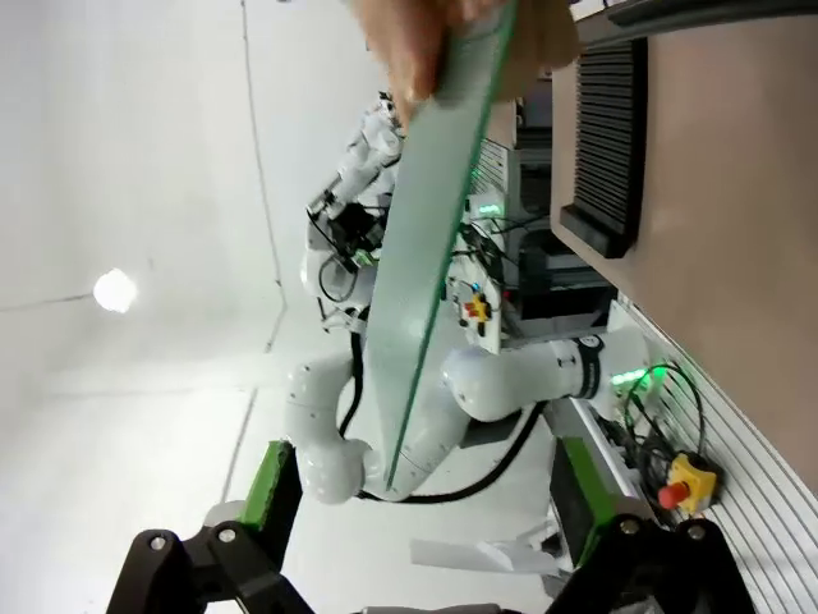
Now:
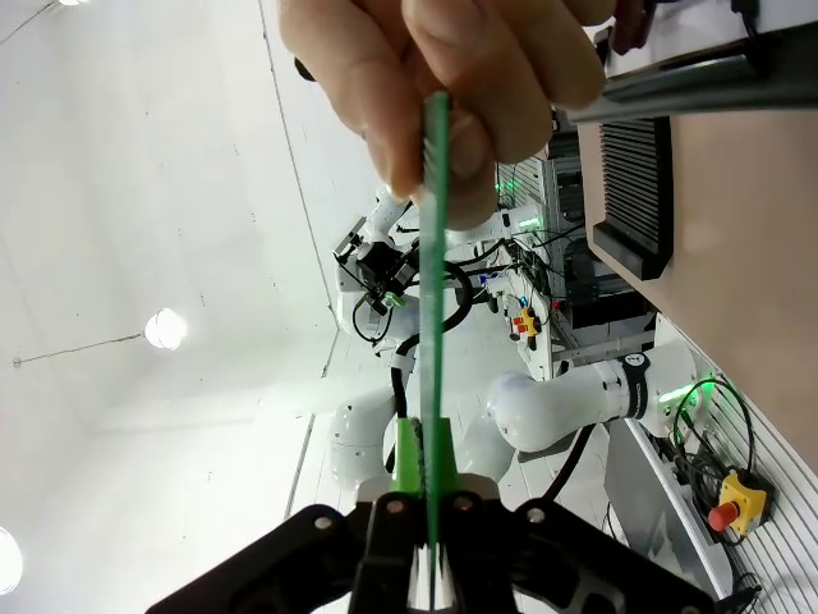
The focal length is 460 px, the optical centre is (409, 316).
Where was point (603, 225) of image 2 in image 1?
[571, 207]
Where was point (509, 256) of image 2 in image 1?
[464, 242]
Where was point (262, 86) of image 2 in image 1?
[235, 54]
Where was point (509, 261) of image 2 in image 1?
[464, 247]
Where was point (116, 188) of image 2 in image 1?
[78, 146]
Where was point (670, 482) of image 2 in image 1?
[617, 465]
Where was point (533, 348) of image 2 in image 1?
[482, 334]
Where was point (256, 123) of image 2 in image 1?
[224, 91]
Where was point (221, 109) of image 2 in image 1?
[191, 74]
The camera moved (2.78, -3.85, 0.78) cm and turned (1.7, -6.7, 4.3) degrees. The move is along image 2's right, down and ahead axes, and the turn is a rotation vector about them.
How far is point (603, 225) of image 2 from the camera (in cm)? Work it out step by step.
Same point in image 1: (571, 207)
Lens distortion: too large to triangulate
Depth by eye ≈ 68.2 cm
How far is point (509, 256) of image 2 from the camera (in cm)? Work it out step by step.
Same point in image 1: (464, 242)
Lens distortion: small
Corrected for the turn = (464, 242) rotated by (-1.7, 6.7, -4.3) degrees = (514, 249)
Shift in y = 249 - 256 = -7 px, too small to triangulate
Depth by eye ≈ 257.3 cm
